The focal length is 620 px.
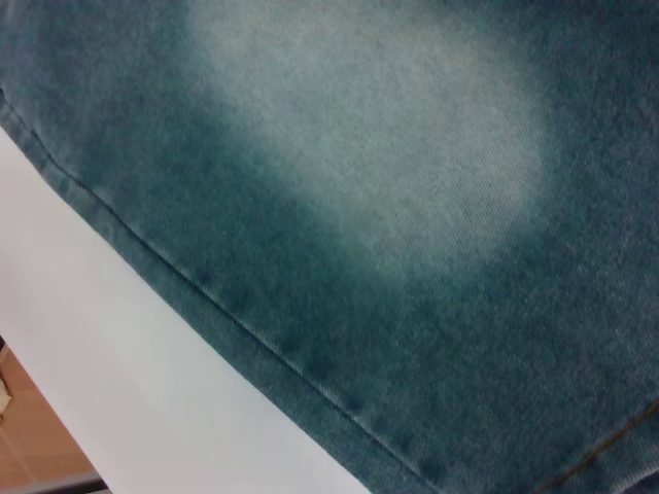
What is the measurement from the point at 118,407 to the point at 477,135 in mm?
188

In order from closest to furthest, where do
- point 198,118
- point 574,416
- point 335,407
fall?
point 574,416 < point 335,407 < point 198,118

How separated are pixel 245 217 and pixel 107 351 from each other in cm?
9.4

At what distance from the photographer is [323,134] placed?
236mm

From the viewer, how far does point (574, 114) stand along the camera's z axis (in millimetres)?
196

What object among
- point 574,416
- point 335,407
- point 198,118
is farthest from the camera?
point 198,118

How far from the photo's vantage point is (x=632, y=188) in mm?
186

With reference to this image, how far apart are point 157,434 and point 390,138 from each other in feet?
0.509

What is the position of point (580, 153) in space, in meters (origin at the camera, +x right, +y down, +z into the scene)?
(0.075, -0.029, 0.194)

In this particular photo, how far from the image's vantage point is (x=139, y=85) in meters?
0.277

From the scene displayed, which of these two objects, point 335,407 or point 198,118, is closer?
point 335,407

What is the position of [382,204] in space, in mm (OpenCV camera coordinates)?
(16, -16, 222)

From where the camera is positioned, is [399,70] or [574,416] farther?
[399,70]

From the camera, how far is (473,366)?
0.657 ft

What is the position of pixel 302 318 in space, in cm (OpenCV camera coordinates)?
(-1.3, 2.6, 23.0)

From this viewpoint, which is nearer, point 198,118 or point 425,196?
point 425,196

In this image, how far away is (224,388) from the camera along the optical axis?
24.8 cm

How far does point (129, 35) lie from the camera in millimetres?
283

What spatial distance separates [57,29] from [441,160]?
0.675 ft

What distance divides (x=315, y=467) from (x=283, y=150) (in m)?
0.119

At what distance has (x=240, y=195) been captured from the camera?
250mm

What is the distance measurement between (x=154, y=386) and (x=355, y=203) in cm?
11.8

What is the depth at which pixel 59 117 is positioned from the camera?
0.295 metres
